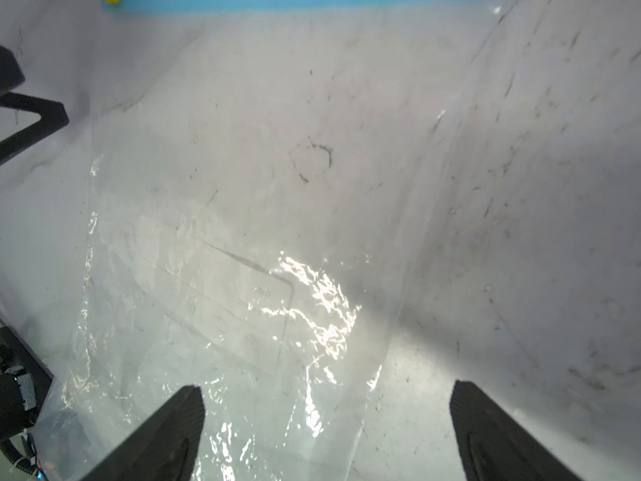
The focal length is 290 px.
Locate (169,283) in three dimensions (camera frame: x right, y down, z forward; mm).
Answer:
(-105, 28, 203)

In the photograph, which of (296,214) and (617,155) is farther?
(296,214)

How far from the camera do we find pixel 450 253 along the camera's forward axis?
115 millimetres

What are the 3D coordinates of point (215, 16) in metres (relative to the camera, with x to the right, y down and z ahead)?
(-0.061, -0.121, 0.163)

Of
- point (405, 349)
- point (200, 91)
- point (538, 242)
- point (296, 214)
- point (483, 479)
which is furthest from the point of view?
point (200, 91)

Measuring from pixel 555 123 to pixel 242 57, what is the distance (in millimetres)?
148

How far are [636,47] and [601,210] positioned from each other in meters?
0.047

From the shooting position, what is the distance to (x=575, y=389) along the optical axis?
10.0cm

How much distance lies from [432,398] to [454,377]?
0.013 m

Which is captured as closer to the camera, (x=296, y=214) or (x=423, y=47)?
(x=423, y=47)

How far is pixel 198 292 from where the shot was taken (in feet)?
0.621

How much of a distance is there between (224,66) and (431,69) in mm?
115

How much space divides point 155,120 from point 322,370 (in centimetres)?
18.5

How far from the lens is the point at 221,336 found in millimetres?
183

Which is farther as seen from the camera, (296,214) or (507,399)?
(296,214)

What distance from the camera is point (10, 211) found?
0.332m

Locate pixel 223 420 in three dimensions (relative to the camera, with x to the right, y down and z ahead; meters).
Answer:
(-0.062, 0.108, 0.188)

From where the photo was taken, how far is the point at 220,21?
162 millimetres

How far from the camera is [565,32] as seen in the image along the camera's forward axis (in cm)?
9.3

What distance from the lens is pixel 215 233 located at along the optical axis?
0.583ft

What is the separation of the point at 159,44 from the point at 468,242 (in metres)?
0.218

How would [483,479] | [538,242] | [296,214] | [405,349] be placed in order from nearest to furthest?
[483,479] < [538,242] < [405,349] < [296,214]

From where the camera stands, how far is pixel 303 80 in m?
0.140
